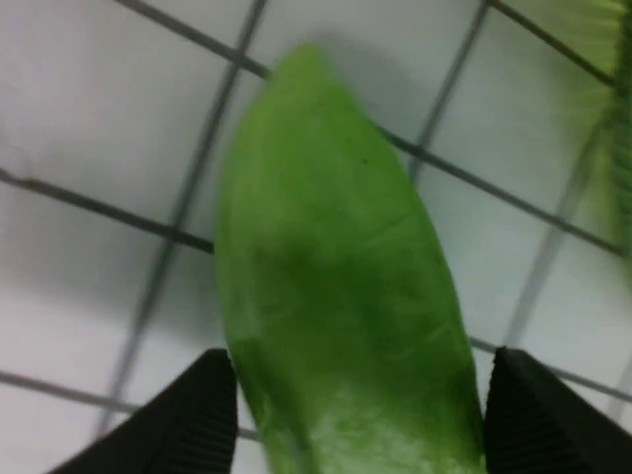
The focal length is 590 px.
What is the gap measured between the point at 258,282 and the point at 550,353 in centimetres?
10.8

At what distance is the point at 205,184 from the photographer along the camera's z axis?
13.0 cm

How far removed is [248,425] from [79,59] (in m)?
0.09

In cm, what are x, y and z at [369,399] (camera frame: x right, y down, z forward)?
(0.9, 2.9, 10.4)

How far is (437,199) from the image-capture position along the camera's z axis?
149 mm

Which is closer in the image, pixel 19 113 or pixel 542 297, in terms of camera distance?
pixel 19 113

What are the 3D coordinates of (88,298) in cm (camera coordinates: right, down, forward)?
(-4.7, 1.3, 12.8)

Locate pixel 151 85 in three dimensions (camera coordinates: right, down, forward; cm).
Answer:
(-3.3, -3.0, 12.3)

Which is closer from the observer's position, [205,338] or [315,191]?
[315,191]

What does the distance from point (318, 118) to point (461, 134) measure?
5.5cm

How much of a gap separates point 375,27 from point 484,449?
3.65 inches

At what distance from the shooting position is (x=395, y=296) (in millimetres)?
103

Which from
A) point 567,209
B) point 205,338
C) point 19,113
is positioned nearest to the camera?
point 19,113

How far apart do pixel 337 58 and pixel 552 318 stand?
0.322 ft

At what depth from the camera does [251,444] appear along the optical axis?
0.15 m

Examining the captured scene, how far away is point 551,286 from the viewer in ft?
0.55

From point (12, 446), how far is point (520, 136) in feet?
0.46

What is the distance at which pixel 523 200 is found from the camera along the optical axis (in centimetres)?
15.8

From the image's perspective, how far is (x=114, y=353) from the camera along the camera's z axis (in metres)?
0.13

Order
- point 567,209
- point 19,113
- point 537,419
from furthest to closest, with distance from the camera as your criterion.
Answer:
point 567,209, point 19,113, point 537,419

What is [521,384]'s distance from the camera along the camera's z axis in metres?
0.10

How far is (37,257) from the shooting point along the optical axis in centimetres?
12.3

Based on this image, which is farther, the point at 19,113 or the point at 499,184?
the point at 499,184
